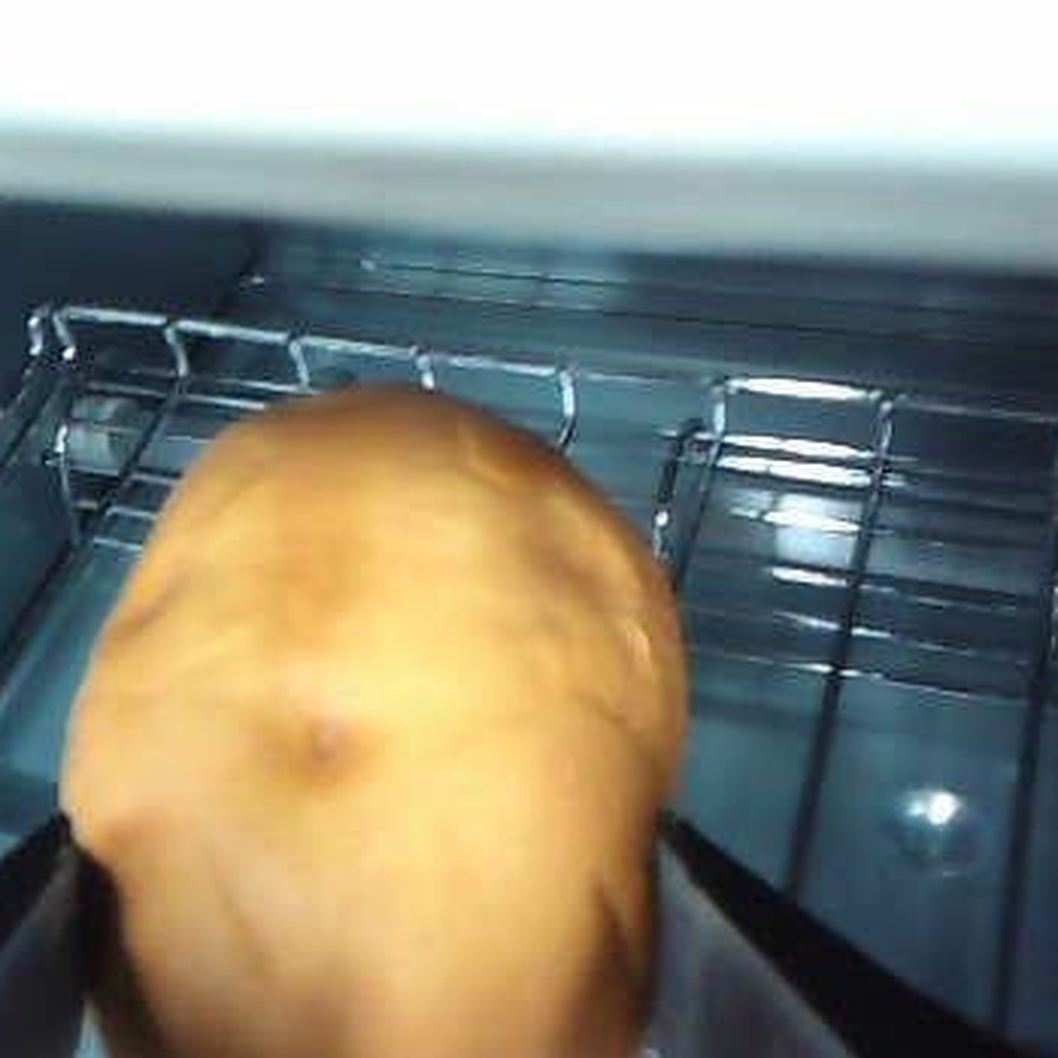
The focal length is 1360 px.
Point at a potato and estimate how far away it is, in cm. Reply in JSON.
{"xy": [377, 789], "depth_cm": 10.7}
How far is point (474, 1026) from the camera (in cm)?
10.6
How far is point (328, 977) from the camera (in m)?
0.10
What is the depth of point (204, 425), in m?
0.28
